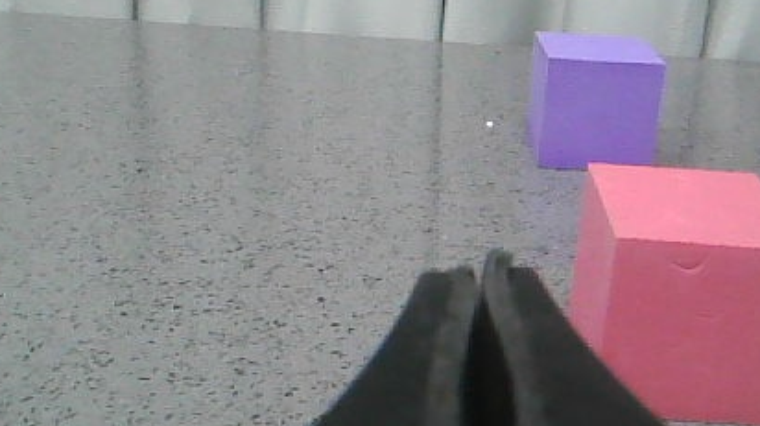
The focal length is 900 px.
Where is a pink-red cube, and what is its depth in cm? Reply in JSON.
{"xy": [692, 275], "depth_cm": 26.1}
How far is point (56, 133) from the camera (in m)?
0.474
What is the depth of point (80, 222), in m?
0.378
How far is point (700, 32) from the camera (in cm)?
73.6
